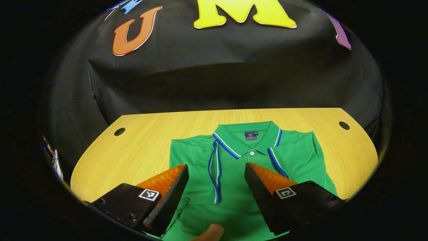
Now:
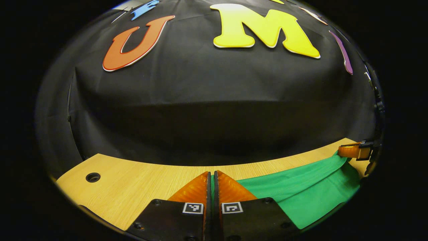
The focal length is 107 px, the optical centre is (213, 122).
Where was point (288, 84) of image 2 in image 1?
[256, 49]
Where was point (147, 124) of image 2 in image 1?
[156, 86]
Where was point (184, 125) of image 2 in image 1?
[179, 83]
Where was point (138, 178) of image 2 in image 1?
[149, 122]
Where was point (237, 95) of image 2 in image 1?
[212, 60]
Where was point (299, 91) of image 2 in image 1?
[269, 55]
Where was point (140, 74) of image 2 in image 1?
[146, 54]
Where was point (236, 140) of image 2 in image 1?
[216, 91]
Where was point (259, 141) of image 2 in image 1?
[234, 93]
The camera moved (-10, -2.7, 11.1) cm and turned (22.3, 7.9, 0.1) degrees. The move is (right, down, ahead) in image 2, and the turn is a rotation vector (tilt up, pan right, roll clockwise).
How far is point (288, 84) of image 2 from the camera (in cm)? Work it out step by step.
Match in image 1: (256, 49)
Lens distortion: too large to triangulate
Depth by eye ≈ 20.5 cm
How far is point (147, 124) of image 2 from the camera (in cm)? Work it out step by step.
Match in image 1: (156, 86)
Lens distortion: too large to triangulate
Depth by eye ≈ 26.2 cm
